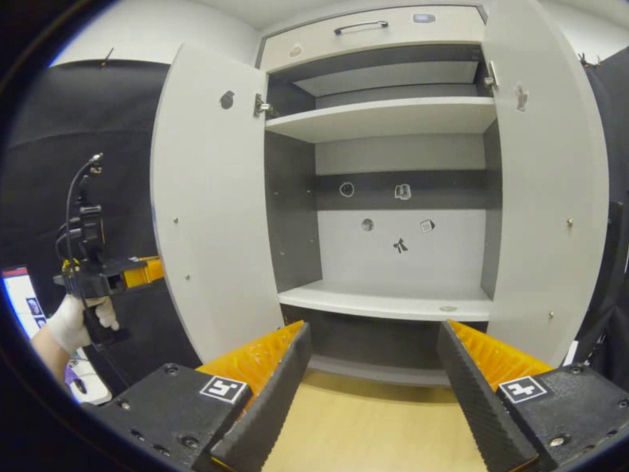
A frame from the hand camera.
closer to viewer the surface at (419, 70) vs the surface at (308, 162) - The surface at (419, 70)
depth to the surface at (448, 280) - 0.66 metres
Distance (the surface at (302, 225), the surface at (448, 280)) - 0.46 metres
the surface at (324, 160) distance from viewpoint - 0.75 metres
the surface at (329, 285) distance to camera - 0.73 metres
